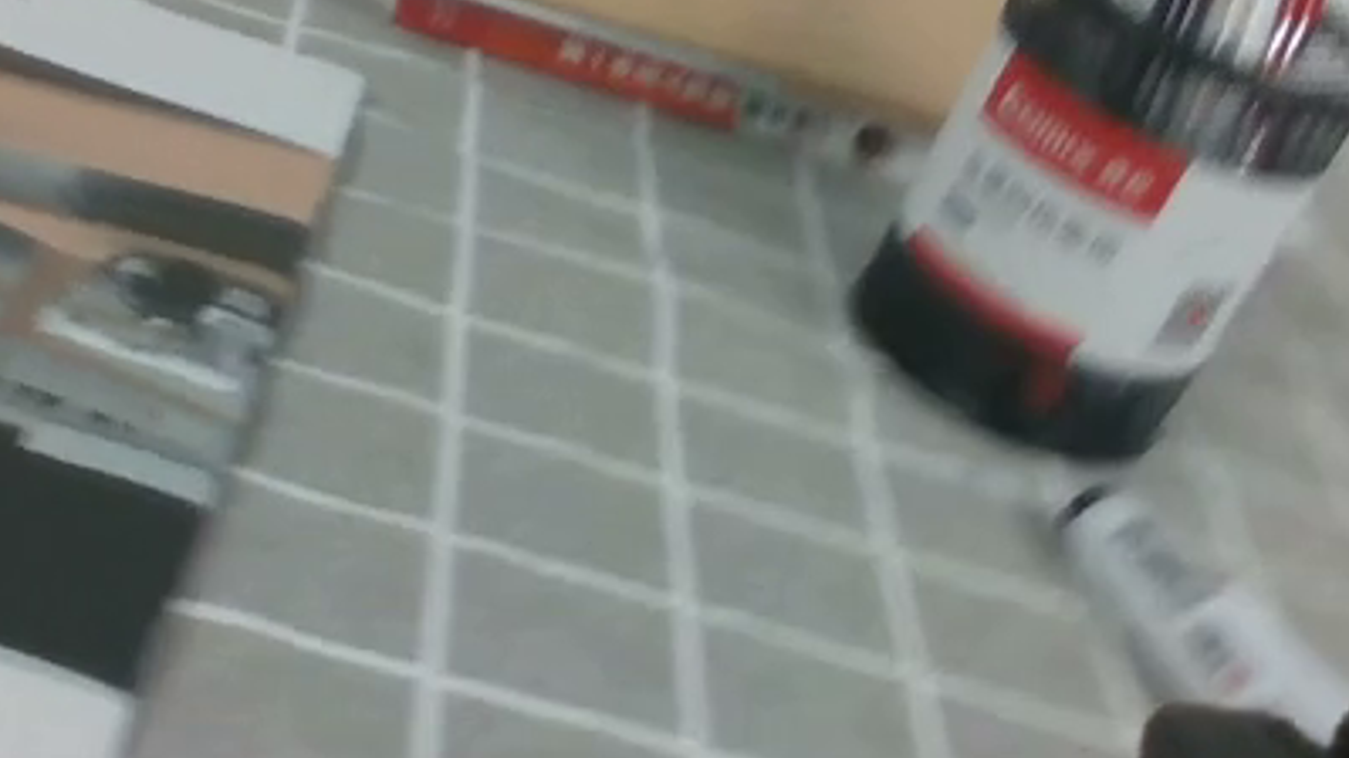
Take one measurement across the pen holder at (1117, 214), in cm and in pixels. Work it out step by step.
Actual span ≈ 9.9 cm
Edges: (993, 432), (1196, 34)
Apparent span = √((1196 − 993)² + (432 − 34)²) = 447 px
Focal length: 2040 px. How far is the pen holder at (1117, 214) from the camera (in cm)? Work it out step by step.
Depth = focal length × actual span / apparent span = 2040 × 9.9 / 447 = 45.2 cm
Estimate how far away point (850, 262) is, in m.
0.526
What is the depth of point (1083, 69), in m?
0.442
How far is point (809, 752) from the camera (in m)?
0.358
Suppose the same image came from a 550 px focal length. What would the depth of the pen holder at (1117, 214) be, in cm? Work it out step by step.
Depth = focal length × actual span / apparent span = 550 × 9.9 / 447 = 12.2 cm
